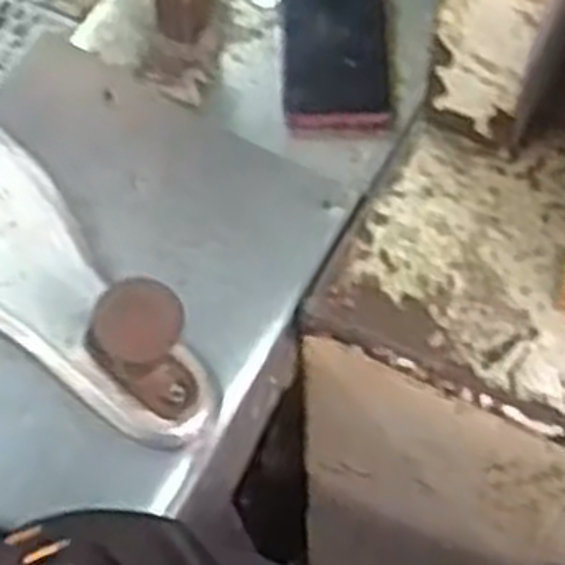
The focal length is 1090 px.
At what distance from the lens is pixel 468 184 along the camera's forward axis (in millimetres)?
709

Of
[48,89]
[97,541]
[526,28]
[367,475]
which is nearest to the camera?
[97,541]

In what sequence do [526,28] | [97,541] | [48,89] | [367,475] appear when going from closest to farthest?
[97,541] → [526,28] → [48,89] → [367,475]

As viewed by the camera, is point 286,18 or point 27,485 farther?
point 286,18

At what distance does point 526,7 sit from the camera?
0.606 m

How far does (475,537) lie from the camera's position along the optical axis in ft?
2.648

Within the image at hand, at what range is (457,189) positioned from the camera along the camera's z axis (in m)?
0.707

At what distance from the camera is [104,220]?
2.278 feet

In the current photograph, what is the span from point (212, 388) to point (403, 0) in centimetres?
32.5

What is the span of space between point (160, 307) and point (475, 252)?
8.52 inches

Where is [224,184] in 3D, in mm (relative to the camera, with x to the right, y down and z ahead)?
(-38, -63, 718)

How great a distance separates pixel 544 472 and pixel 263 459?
0.772 metres

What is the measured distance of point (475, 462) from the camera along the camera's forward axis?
69.0 centimetres

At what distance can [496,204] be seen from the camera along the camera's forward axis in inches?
27.61

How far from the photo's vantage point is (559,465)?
647mm

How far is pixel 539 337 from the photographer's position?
649 mm

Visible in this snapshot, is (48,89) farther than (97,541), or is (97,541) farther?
(48,89)

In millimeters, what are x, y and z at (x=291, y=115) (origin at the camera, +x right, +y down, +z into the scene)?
(6, -113, 751)

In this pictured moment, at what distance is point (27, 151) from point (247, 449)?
0.754 ft

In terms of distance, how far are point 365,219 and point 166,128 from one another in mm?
147

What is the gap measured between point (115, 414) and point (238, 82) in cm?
26.1

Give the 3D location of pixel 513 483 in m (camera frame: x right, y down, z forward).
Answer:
(0.149, 0.130, 0.694)
